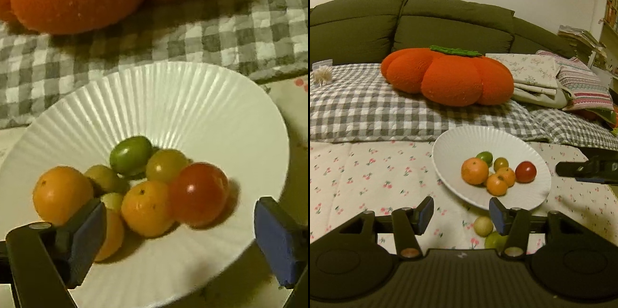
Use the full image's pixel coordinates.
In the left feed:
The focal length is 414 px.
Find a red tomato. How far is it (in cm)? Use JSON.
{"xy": [199, 193], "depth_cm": 22.1}
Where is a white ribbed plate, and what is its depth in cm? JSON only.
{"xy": [181, 96], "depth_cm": 31.5}
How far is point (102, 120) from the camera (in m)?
0.326
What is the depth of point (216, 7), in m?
0.363
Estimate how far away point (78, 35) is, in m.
0.388
